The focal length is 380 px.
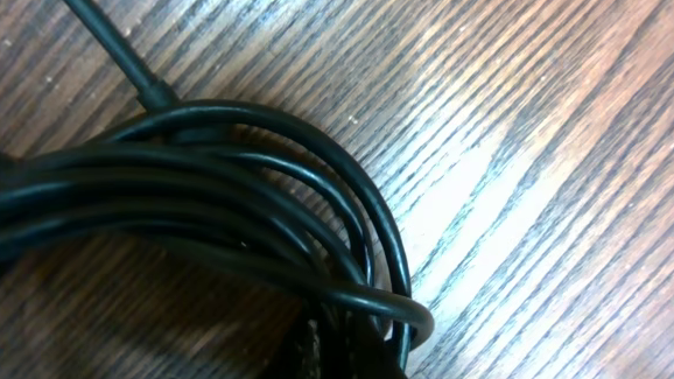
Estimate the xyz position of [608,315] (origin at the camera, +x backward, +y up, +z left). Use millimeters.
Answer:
(-120, -41, -87)

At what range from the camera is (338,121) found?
88mm

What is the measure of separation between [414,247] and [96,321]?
81mm

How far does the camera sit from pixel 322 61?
84 mm

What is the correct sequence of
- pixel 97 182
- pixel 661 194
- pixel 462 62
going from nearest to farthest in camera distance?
1. pixel 97 182
2. pixel 462 62
3. pixel 661 194

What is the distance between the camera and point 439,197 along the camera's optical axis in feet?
0.322

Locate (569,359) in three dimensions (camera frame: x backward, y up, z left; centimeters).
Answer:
(-12.3, -5.6, -7.6)

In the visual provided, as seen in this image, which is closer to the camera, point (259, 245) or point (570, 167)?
point (259, 245)

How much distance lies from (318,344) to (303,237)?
0.070 ft

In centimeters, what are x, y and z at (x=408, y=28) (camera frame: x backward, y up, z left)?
(-8.5, 3.6, -1.6)

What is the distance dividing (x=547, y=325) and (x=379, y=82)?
93 mm

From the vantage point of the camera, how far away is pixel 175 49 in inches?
3.08

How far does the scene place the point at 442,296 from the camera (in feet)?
0.353

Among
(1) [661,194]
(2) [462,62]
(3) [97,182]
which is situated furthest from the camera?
(1) [661,194]

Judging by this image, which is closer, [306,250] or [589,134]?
[306,250]

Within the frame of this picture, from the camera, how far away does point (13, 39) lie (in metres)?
0.073

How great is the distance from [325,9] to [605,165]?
0.087 meters

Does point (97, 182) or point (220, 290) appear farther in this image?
point (220, 290)

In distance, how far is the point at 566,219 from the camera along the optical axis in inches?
4.21

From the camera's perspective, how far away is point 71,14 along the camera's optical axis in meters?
0.073

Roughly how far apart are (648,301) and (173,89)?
0.154 metres

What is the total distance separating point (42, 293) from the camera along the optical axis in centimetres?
8.8

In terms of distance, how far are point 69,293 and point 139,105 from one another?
1.89 inches
